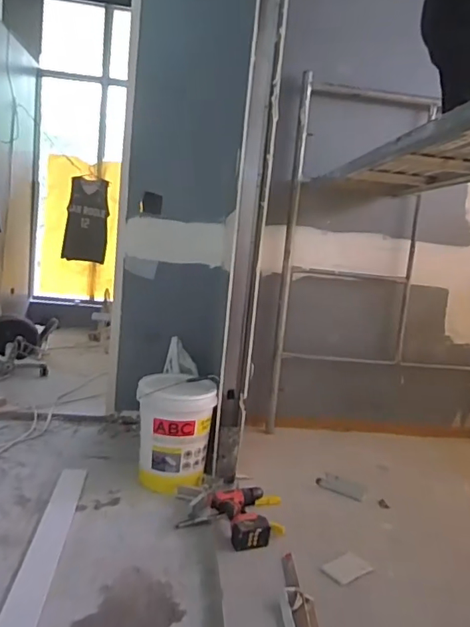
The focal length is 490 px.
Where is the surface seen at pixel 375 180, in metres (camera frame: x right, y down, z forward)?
(0.576, -0.542, 1.992)

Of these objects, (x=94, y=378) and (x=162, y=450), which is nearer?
(x=162, y=450)

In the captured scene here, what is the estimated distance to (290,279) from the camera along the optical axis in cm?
226.1

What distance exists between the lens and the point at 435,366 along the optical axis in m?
2.344

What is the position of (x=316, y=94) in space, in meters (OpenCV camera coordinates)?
(0.360, -0.969, 2.166)

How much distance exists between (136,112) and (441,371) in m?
1.851

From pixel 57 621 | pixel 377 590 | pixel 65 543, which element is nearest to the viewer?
pixel 57 621

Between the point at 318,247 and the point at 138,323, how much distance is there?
91.3 cm

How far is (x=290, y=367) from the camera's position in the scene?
230.8cm

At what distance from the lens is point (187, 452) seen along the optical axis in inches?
69.80

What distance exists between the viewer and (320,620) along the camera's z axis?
46.61 inches

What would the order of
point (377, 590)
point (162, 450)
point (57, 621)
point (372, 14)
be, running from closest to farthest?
point (57, 621) < point (377, 590) < point (162, 450) < point (372, 14)

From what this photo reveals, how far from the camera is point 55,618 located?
1.182 meters

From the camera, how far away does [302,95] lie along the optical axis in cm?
214.4

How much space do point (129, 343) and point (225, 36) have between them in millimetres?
1417

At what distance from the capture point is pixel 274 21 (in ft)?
5.725

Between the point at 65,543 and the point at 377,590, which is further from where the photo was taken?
the point at 65,543

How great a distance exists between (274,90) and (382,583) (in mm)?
1565

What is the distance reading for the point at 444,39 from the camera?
1547 mm

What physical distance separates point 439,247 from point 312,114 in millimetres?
856

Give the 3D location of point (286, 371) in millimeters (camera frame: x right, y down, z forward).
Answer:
(242, 272, 2308)

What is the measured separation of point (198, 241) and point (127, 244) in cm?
32.8

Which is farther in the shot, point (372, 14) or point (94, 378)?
point (94, 378)
